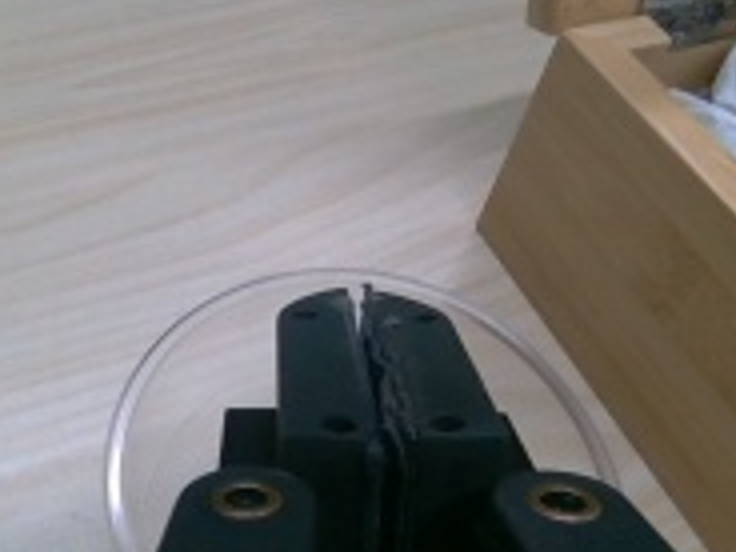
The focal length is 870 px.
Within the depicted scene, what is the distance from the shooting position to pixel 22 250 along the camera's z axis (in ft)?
0.801

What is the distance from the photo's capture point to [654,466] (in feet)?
0.773

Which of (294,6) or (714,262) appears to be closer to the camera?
(714,262)

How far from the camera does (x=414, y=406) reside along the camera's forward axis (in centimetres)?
8.5

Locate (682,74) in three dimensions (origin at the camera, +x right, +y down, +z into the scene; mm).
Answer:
(82, -53, 242)

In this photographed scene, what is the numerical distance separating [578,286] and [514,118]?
0.322 ft

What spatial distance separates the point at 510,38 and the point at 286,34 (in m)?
0.090

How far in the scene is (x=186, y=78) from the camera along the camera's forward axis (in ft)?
1.001

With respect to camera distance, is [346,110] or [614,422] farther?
[346,110]

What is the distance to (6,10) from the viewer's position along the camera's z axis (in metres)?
0.312

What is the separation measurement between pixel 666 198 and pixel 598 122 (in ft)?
0.089

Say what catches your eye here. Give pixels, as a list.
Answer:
- clear glass cup (150, 402)

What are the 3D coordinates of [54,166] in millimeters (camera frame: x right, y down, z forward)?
(-99, -35, 268)

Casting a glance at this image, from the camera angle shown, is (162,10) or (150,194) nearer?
(150,194)

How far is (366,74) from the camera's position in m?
0.326

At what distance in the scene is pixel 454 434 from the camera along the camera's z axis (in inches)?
3.13

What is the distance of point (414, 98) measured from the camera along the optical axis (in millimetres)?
322

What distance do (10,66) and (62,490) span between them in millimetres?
163
